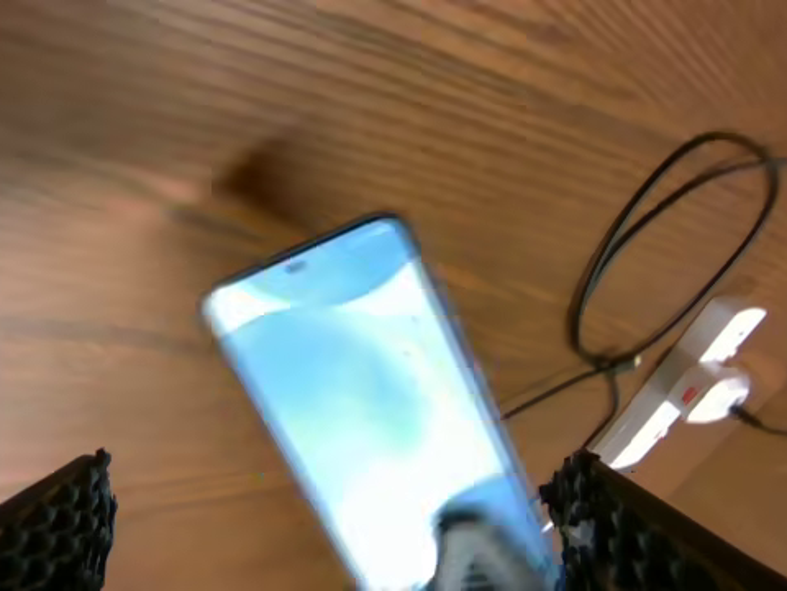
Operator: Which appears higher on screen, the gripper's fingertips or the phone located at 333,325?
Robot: The phone located at 333,325.
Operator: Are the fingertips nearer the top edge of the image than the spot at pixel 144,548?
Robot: Yes.
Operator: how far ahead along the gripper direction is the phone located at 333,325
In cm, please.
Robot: 7.9 cm.
